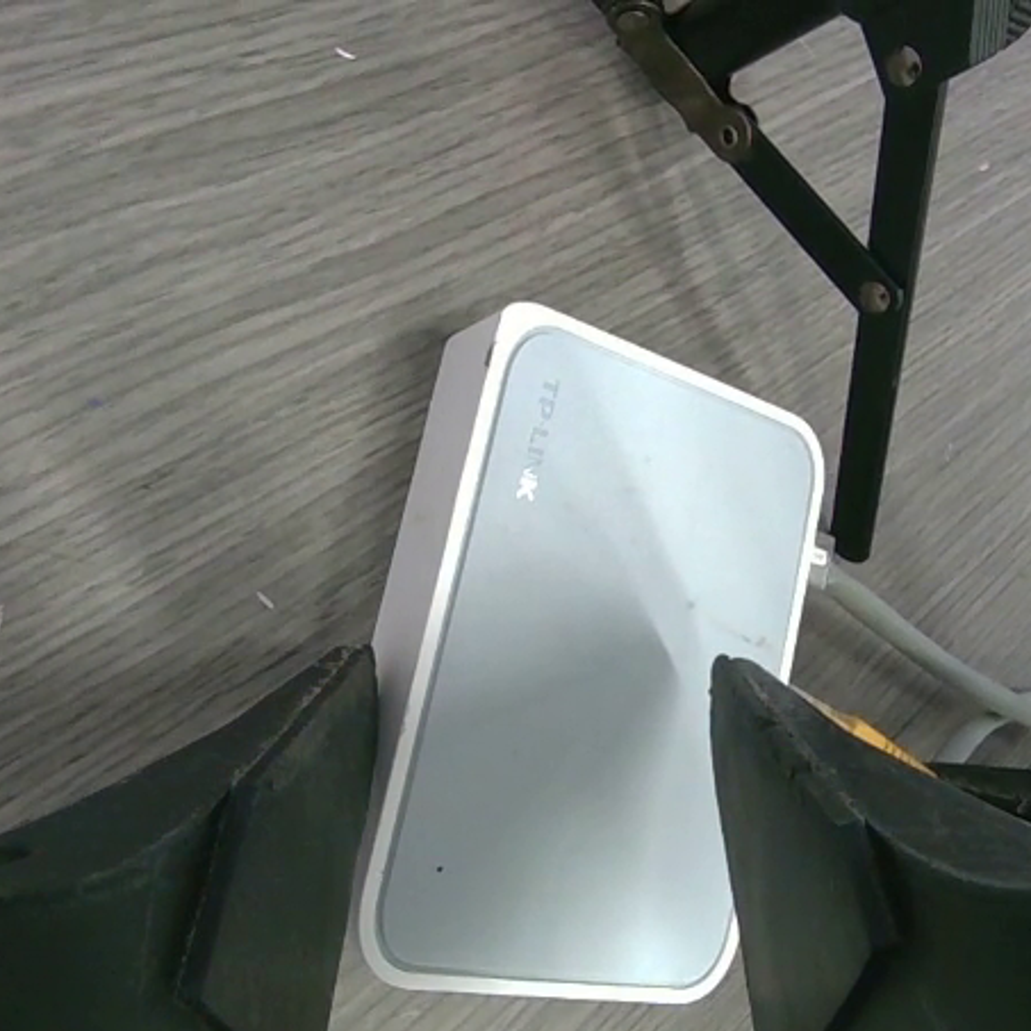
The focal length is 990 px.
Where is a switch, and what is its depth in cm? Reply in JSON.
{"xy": [595, 661], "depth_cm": 15.2}
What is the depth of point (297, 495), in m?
0.153
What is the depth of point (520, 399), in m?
0.145
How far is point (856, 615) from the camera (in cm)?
22.5
